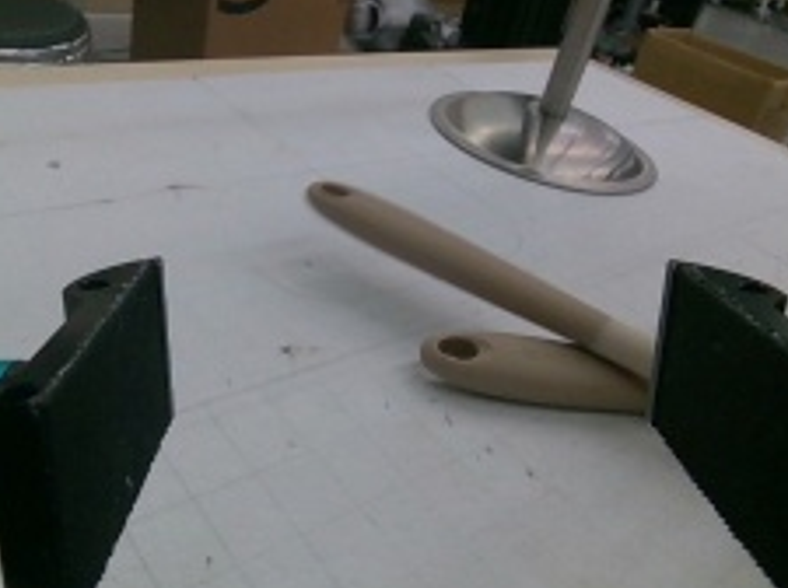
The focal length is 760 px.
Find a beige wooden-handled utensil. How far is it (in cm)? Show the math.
Position in the image: (534, 372)
Opposite edges: (530, 404), (539, 338)
Span in pixels = sqrt((539 - 530)^2 + (404 - 338)^2) = 67 px
Physical span: about 2.3 cm
Distance from the camera = focal length * physical span / span in pixels = 760 * 2.3 / 67 = 26.1 cm
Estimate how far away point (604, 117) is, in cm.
56.3
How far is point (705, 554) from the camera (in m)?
0.22
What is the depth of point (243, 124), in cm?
42.3
